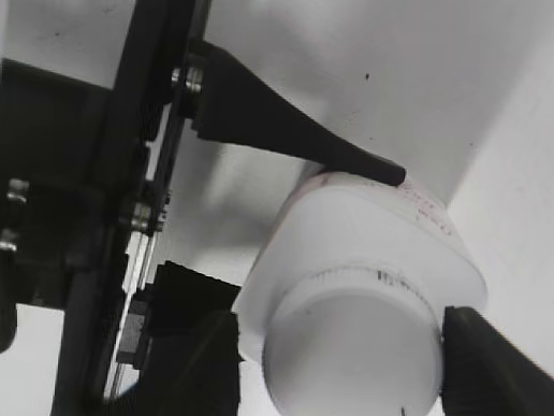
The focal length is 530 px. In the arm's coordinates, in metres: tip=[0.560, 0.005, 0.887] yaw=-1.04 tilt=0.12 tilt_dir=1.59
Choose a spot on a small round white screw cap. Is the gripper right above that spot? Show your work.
Small round white screw cap: at (353, 372)
Spot straight below the gripper: (340, 349)
Offset right in the image ≈ 0.004 m
Offset up in the image ≈ 0.000 m
Image right, in the arm's axes = (cos(yaw), sin(yaw)) = (cos(-1.04), sin(-1.04)) = (0.506, -0.862)
Image up, in the arm's axes = (-sin(yaw), cos(yaw)) = (0.862, 0.506)
Move = offset right × image right + offset up × image up = 0.004 × (0.506, -0.862) + 0.000 × (0.862, 0.506) = (0.002, -0.003) m
New position = tip + move = (0.560, 0.005) + (0.002, -0.003) = (0.562, 0.002) m
Length of the move = √(0.002² + (-0.003)²) = 0.004 m
Lined up (within 0.02 m)? 0.004 < 0.02, so yes
